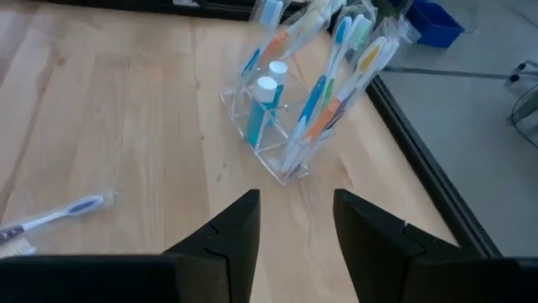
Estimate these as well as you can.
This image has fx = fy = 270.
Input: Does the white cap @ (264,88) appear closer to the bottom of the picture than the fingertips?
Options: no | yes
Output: no
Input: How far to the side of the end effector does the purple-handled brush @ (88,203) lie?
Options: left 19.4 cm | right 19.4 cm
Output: left 19.4 cm
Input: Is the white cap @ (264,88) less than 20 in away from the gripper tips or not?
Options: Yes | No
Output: Yes
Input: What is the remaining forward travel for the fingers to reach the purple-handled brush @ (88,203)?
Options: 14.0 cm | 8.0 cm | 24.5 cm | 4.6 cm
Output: 14.0 cm
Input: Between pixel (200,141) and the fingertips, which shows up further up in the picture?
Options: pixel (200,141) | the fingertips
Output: pixel (200,141)
